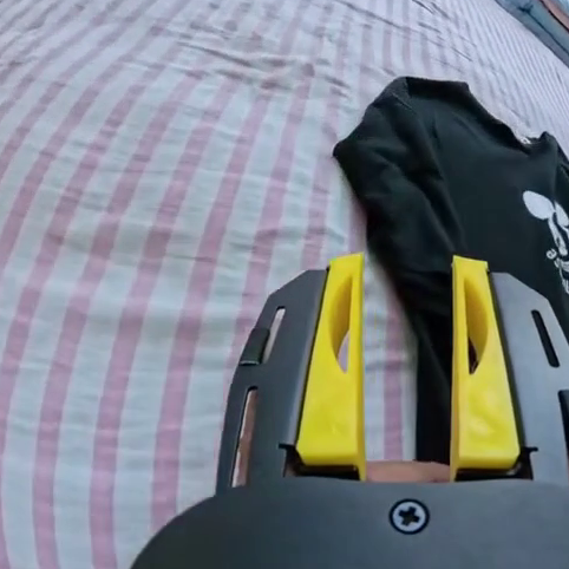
Comparing the spot at pixel (211, 14) and the spot at pixel (358, 23), the more distant object is the spot at pixel (358, 23).
Comparing the spot at pixel (383, 1) and the spot at pixel (332, 417), the more distant object is the spot at pixel (383, 1).
Comparing the spot at pixel (375, 91) and the spot at pixel (268, 370), the more distant object is the spot at pixel (375, 91).
As far as I can tell, the spot at pixel (446, 255) is 26 centimeters from the camera.
